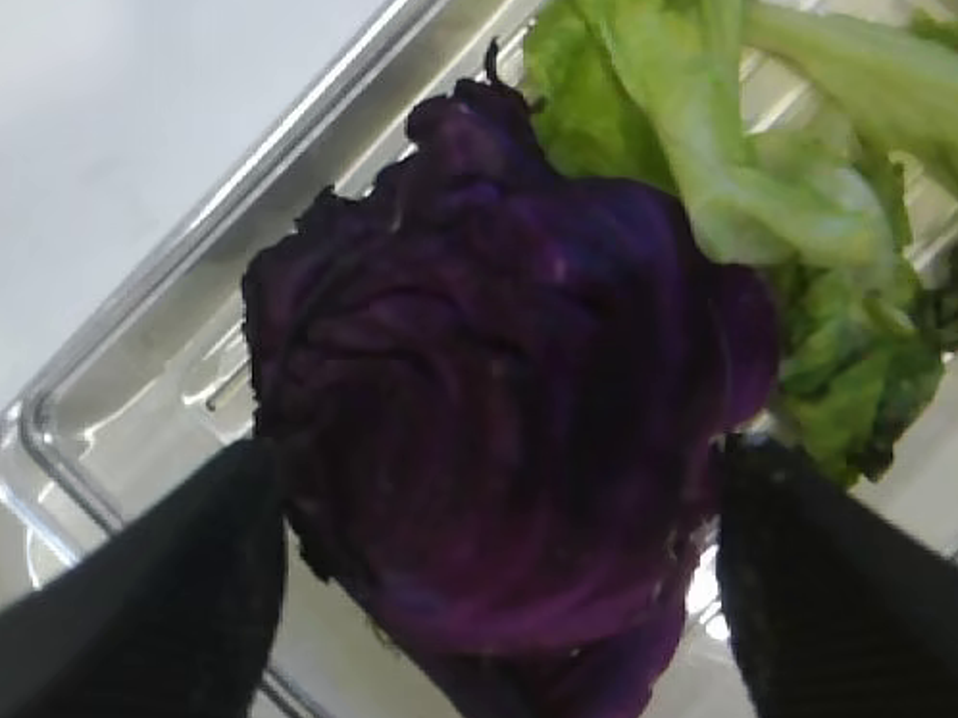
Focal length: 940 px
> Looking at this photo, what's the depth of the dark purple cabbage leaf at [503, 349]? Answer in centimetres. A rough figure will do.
about 16cm
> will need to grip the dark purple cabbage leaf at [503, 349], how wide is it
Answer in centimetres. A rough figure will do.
about 10cm
